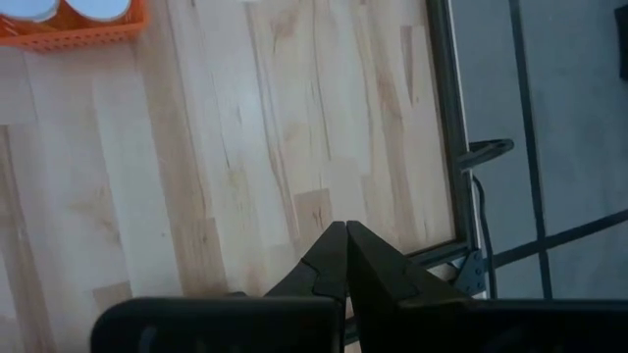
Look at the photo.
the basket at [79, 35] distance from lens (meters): 0.241
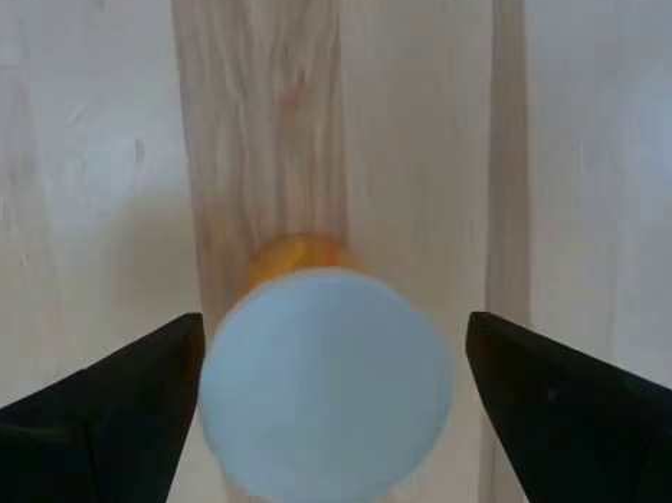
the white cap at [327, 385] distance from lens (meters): 0.082
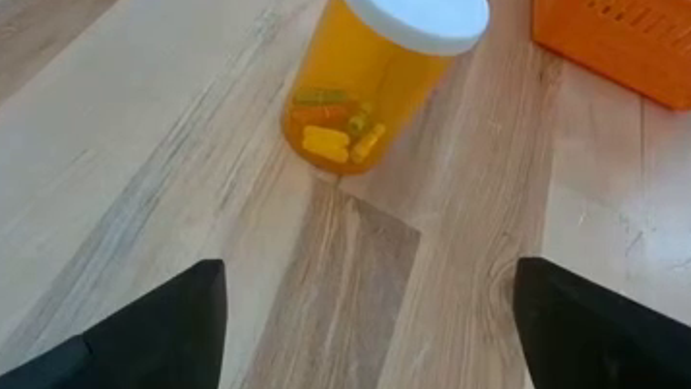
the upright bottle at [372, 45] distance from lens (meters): 0.168
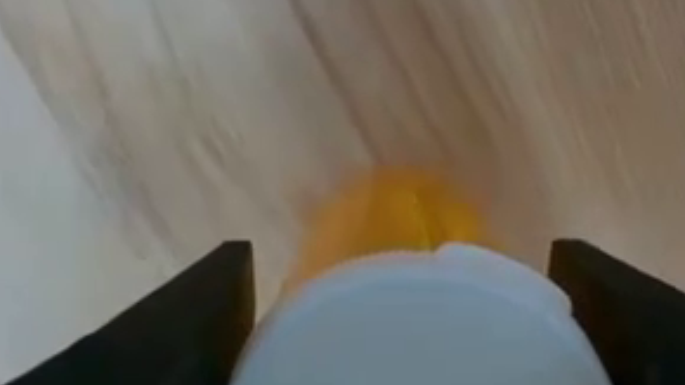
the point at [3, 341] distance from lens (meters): 0.170
